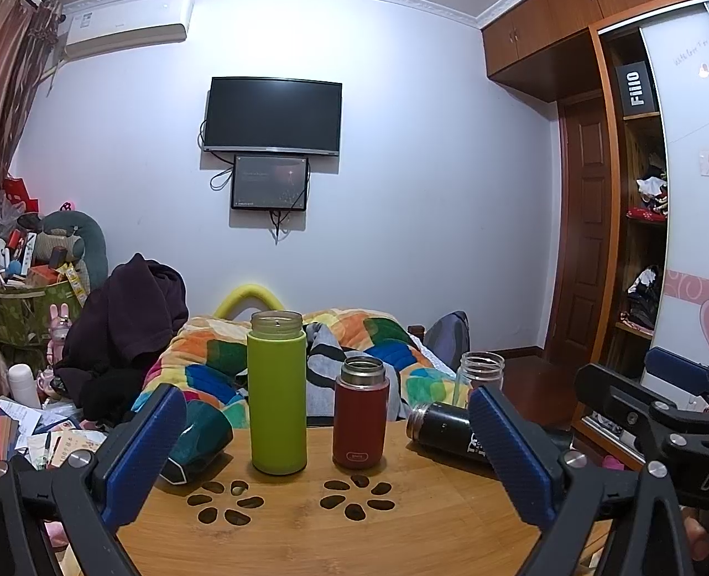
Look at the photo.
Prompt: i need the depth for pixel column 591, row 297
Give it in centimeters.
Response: 197.1

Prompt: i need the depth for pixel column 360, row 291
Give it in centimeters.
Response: 199.9

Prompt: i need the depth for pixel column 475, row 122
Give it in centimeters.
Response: 200.6

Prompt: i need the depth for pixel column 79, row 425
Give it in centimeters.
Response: 58.2

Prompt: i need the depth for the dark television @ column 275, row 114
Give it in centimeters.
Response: 163.2

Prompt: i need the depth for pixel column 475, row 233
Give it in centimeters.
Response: 213.4

